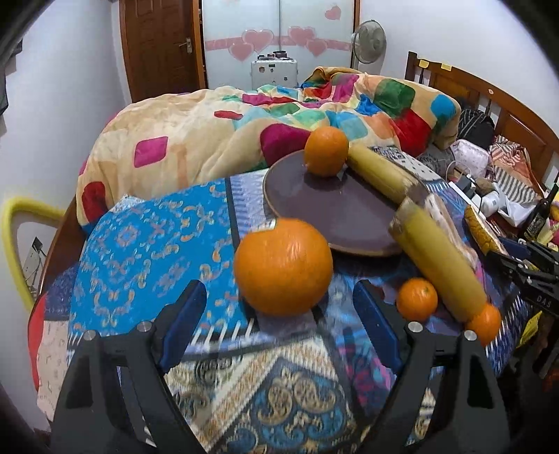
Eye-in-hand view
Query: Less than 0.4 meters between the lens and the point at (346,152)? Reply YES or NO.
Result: YES
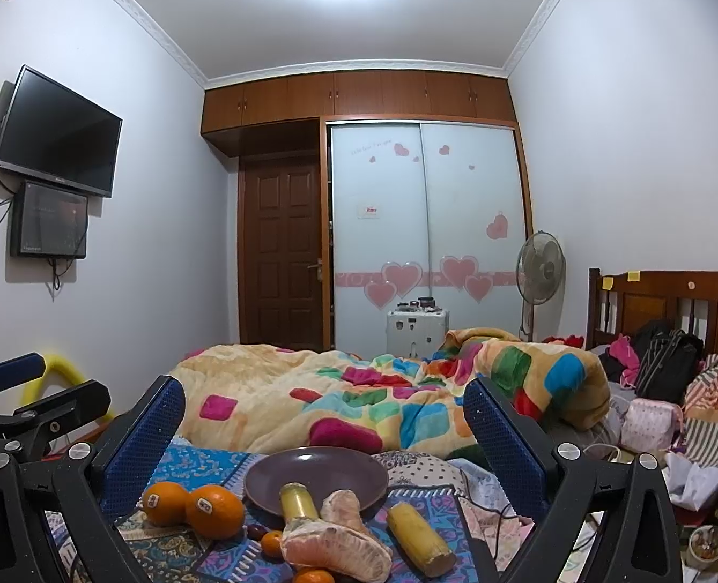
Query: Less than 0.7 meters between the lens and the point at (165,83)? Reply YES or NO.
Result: NO
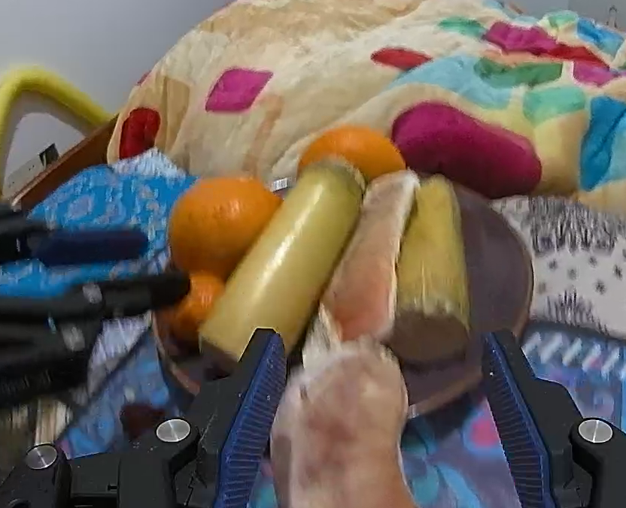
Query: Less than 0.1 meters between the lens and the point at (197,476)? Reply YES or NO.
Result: YES
